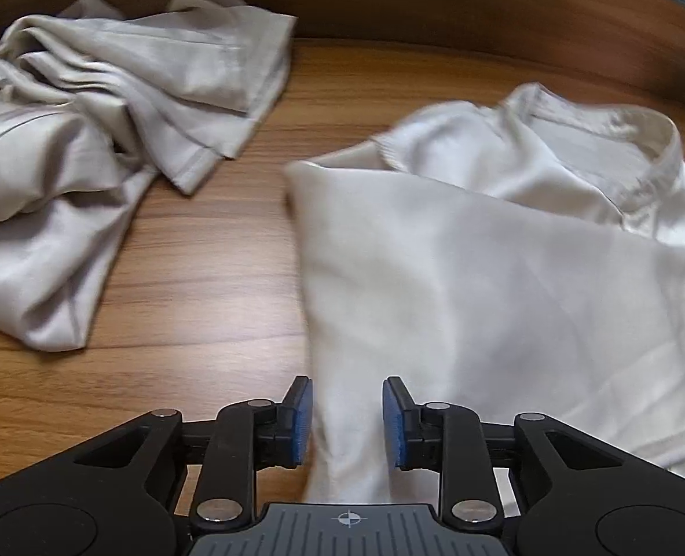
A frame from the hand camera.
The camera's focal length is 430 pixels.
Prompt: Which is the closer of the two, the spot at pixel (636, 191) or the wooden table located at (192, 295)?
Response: The wooden table located at (192, 295).

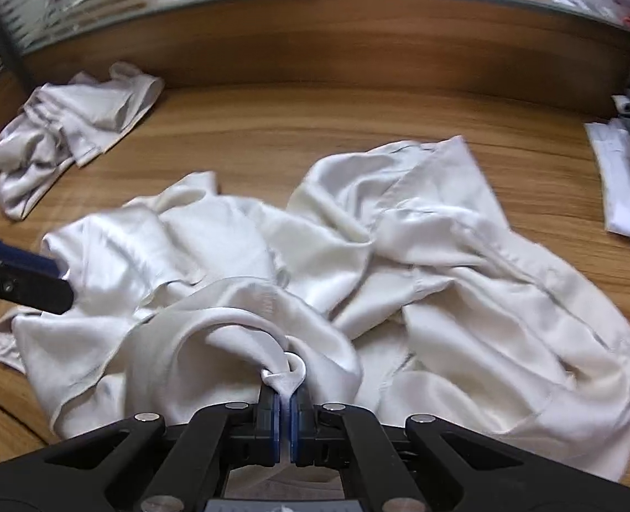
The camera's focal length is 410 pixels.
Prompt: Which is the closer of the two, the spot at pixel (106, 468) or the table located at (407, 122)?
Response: The spot at pixel (106, 468).

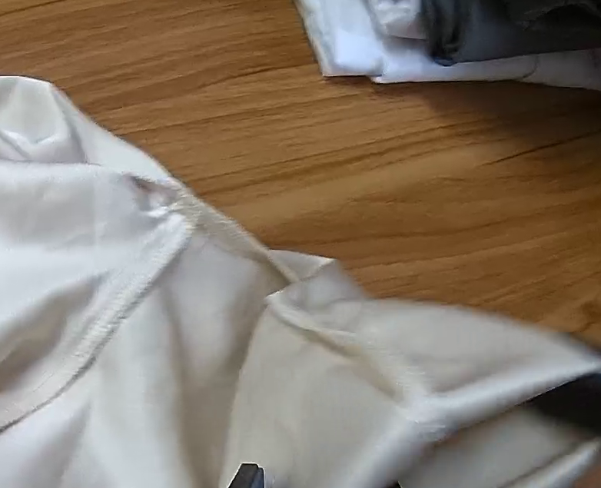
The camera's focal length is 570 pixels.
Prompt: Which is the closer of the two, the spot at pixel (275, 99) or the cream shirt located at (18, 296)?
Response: The cream shirt located at (18, 296).

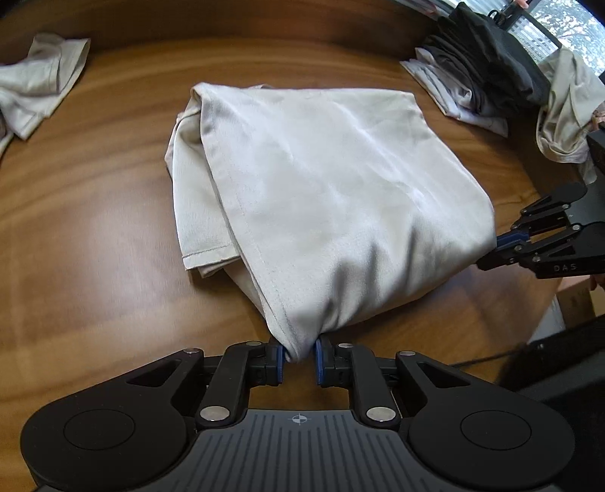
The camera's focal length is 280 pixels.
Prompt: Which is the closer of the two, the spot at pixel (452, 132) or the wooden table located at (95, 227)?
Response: The wooden table located at (95, 227).

